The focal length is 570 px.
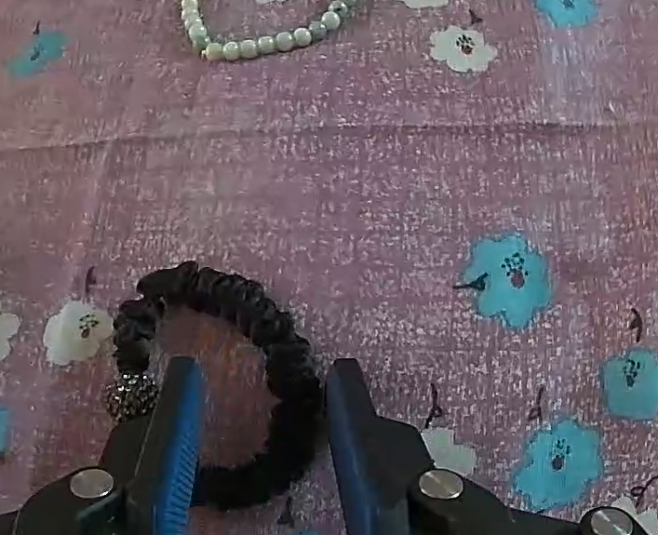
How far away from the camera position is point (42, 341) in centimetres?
14.1

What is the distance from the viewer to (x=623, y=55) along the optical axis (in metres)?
0.153

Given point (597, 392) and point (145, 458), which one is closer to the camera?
point (145, 458)

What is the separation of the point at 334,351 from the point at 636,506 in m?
0.084

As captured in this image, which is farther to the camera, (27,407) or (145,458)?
(27,407)

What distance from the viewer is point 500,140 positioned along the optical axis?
0.148 metres

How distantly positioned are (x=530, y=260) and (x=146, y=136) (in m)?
0.113

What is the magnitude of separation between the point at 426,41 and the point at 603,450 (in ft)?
0.406

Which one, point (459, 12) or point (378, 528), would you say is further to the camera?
point (459, 12)

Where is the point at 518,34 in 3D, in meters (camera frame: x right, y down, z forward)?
(0.060, -0.070, 0.159)

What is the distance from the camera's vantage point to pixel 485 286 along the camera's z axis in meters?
0.134

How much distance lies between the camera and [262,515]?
12.2 centimetres

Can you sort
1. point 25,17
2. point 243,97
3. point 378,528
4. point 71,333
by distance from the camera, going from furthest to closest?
1. point 25,17
2. point 243,97
3. point 71,333
4. point 378,528

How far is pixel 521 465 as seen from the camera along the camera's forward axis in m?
0.119

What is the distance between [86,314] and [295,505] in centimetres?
7.4

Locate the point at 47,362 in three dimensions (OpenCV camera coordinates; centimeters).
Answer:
(-7.5, 2.7, 13.9)

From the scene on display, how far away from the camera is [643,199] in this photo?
0.137 metres

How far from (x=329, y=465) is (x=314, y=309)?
0.123 feet

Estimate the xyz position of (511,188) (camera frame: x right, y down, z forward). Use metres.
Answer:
(0.048, -0.020, 0.142)

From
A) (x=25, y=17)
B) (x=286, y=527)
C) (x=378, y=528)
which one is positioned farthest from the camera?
(x=25, y=17)

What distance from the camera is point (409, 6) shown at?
16.8 centimetres

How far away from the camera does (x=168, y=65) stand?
0.556ft

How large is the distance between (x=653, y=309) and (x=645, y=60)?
0.080 metres
